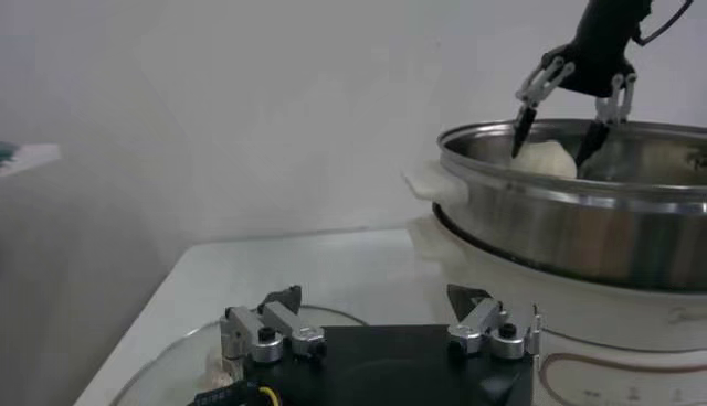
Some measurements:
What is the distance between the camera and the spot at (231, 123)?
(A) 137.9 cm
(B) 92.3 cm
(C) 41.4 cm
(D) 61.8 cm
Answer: D
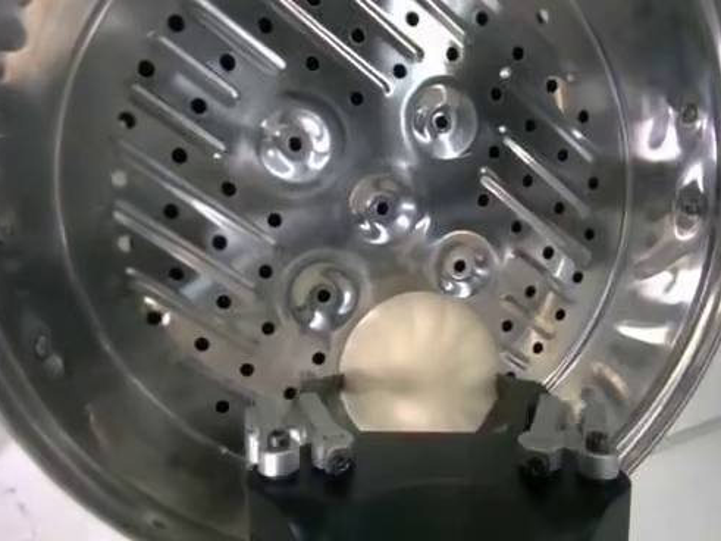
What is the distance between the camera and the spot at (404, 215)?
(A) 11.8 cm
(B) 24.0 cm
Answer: B
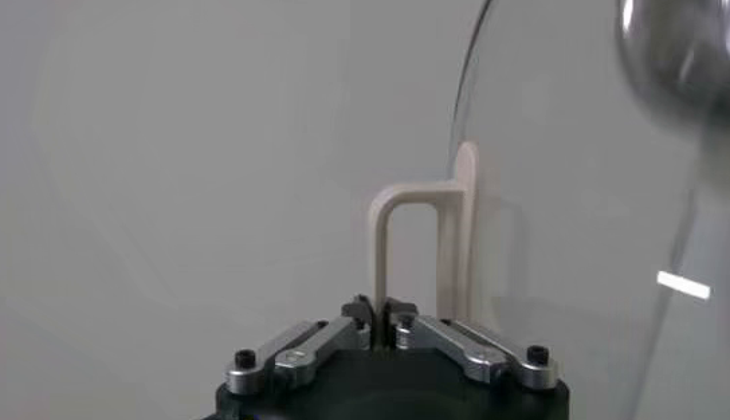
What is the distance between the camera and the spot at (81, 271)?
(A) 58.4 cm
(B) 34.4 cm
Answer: A
